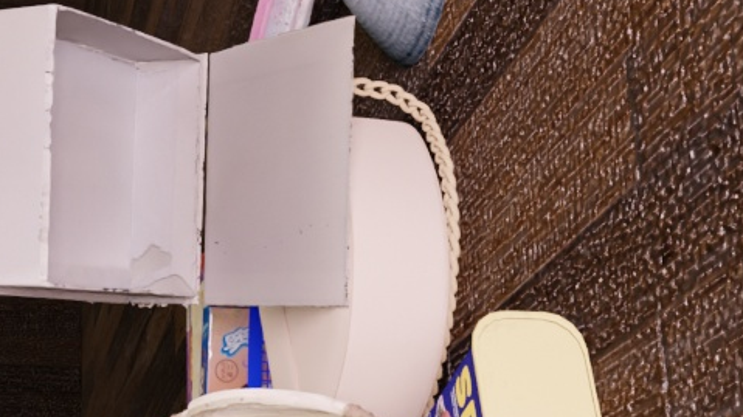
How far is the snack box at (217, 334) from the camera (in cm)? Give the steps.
Edge pixels: (191, 302), (191, 402)
Physical size ≈ 9.3 cm
Size in the image = 402 − 302 = 100 px
Focal length ≈ 1420 px
Depth = focal length × physical size ÷ size in the image = 1420 × 9.3 ÷ 100 = 132.1 cm
